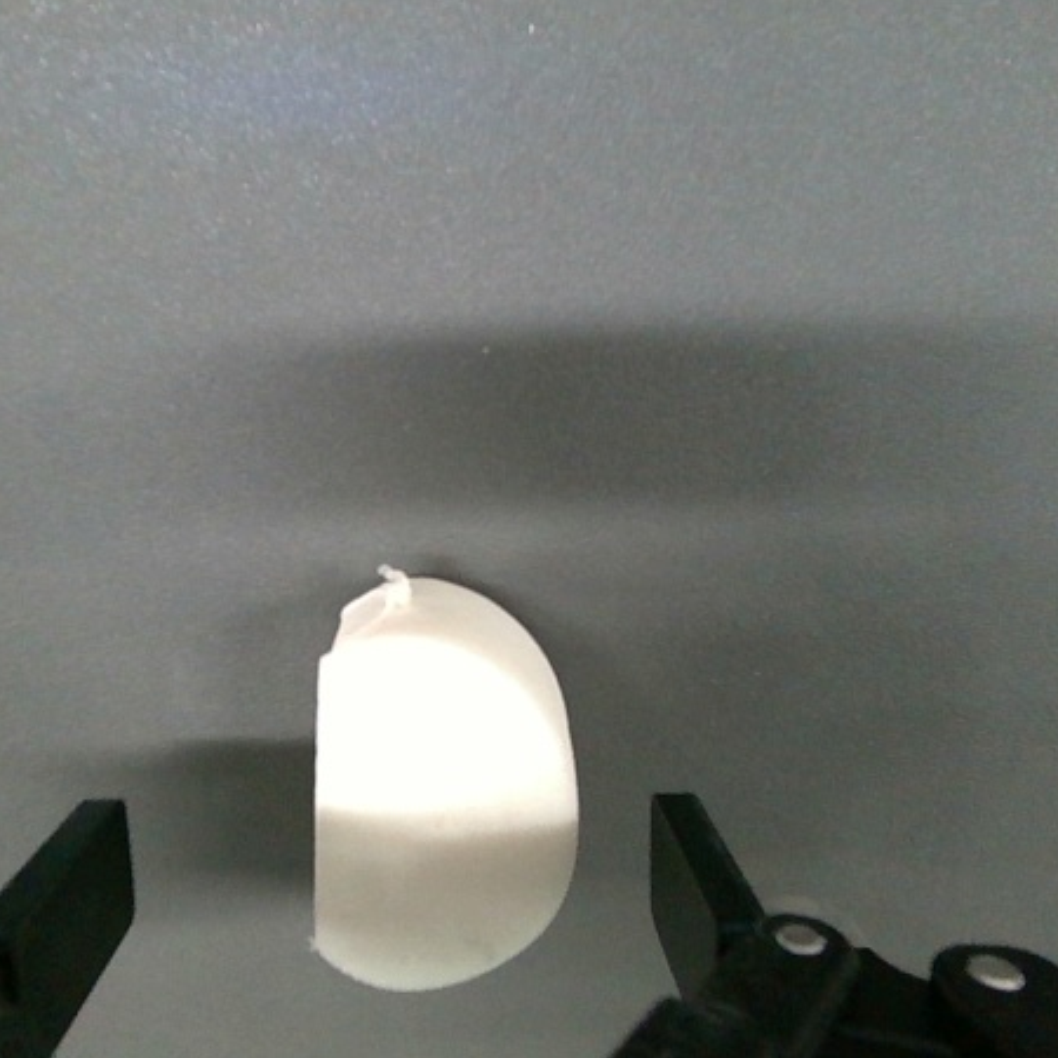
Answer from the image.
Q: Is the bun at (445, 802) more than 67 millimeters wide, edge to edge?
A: No.
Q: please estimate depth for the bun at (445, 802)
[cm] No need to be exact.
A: 13 centimeters.
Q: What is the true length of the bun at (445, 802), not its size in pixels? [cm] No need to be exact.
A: 6 centimeters.
